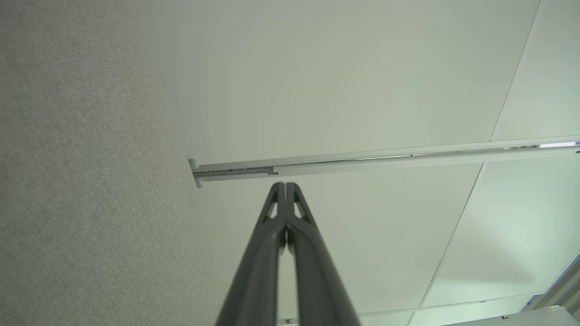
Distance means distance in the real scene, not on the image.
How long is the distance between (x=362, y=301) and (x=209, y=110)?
50.45 inches

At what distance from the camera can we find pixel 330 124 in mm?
756

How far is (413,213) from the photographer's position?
0.96 meters

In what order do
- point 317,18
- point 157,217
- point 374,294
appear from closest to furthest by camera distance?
point 157,217 → point 317,18 → point 374,294

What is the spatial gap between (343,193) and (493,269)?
1.11 meters

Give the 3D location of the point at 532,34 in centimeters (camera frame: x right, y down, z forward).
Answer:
(73.4, -42.1, 61.6)

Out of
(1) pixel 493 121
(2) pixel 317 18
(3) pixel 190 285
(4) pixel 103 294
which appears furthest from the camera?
(1) pixel 493 121

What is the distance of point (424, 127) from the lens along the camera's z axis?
77.5cm

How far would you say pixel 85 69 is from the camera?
0.18 m

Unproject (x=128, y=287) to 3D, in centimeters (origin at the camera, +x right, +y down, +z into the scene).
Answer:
(-15.0, 10.7, 19.9)

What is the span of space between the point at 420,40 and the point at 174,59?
2.358 feet

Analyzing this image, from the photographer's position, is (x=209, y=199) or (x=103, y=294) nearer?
(x=103, y=294)

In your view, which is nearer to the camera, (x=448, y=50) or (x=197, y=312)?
(x=197, y=312)

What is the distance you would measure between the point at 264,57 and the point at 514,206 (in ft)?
4.13

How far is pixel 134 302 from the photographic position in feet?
0.67

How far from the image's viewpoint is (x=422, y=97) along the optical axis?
2.362 feet

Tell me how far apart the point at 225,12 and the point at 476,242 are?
1442 millimetres

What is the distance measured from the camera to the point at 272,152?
0.79m

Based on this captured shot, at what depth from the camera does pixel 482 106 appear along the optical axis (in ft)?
2.42

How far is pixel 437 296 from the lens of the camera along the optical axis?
1302mm

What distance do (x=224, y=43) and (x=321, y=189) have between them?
23.06 inches

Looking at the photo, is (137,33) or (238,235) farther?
(238,235)

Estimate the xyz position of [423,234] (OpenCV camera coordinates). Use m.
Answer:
(0.626, 0.292, 1.026)
